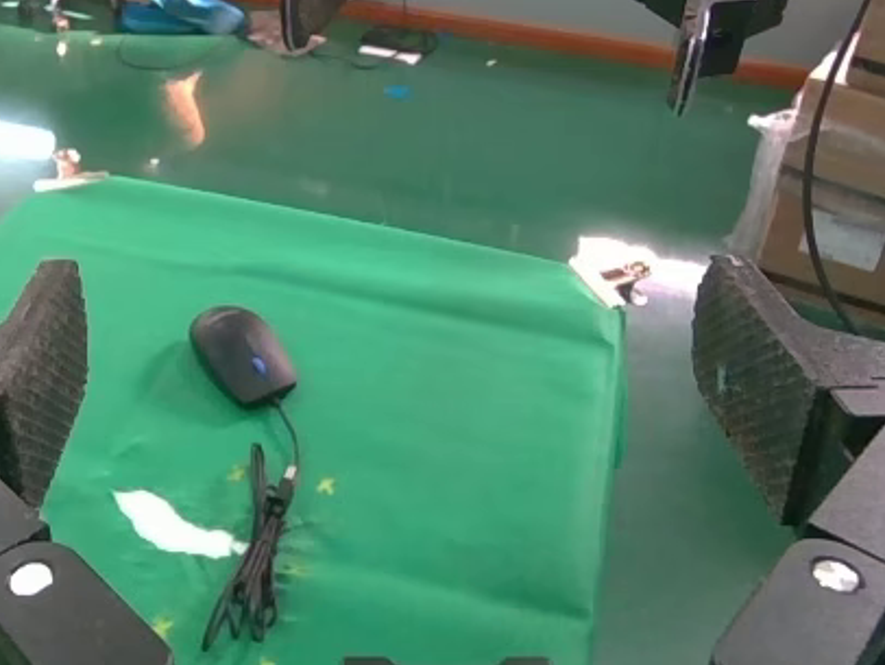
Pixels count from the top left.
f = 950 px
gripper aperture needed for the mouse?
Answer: Approx. 6.0 centimeters
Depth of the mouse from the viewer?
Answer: Approx. 72.6 centimeters
